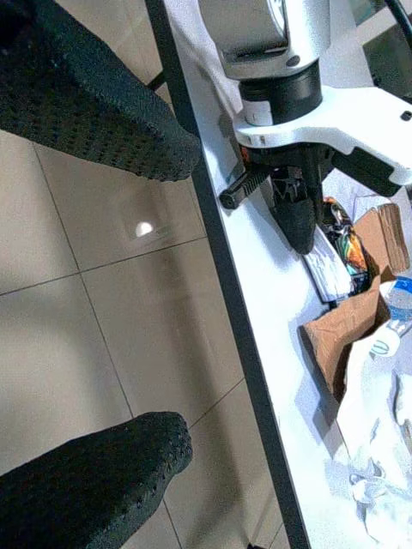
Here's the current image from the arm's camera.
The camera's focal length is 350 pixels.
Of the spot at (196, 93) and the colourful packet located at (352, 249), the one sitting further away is the colourful packet located at (352, 249).
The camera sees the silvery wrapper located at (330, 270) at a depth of 30 cm.
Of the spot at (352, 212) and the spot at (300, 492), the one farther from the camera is the spot at (352, 212).
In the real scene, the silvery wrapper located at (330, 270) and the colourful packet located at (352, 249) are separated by 3 cm, point to point.
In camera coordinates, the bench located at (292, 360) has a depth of 26 cm.
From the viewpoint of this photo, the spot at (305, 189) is 25 cm away.
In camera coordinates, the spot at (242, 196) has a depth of 25 cm.
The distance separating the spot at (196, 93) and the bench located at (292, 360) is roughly 21 cm.
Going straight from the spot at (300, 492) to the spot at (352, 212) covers 31 cm.
